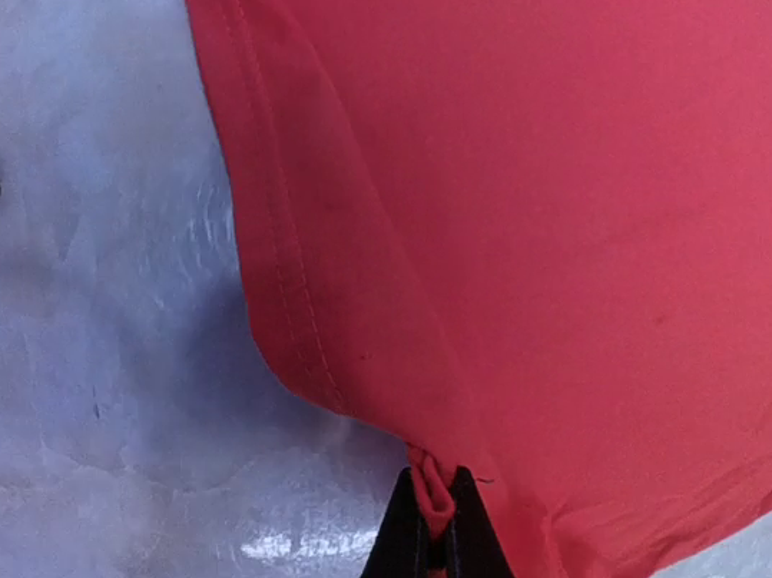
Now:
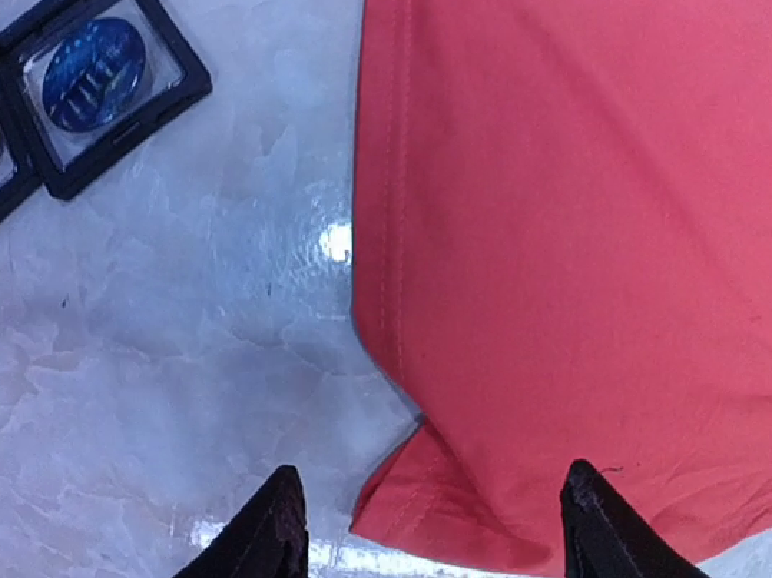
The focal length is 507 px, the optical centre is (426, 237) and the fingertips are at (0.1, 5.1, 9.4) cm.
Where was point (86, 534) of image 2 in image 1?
out of view
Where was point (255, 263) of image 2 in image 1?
[78, 383]
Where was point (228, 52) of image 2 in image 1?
[11, 135]
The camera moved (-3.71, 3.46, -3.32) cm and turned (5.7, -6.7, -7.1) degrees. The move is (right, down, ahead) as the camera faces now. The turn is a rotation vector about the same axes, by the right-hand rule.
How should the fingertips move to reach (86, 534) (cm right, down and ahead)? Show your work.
In image 1: out of view, so can't triangulate
Estimated depth ~ 12.9 cm
Right of the camera ~ -12.0 cm
Down from the camera ~ 10.5 cm
From the fingertips = (right, down, depth) - fingertips = (-12.0, 10.5, 12.9) - (0.1, 5.1, 9.4) = (-12.1, 5.4, 3.5) cm
If I closed now, would that point be between the fingertips? no
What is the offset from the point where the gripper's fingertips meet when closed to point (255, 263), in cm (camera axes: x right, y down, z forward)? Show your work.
In image 1: (78, 383)
Lens distortion: too large to triangulate
Estimated depth ~ 15.9 cm
Right of the camera ~ -5.6 cm
Down from the camera ~ 0.9 cm
From the fingertips = (right, down, depth) - fingertips = (-5.6, 0.9, 15.9) - (0.1, 5.1, 9.4) = (-5.7, -4.2, 6.5) cm
If I closed now, would that point be between the fingertips? no
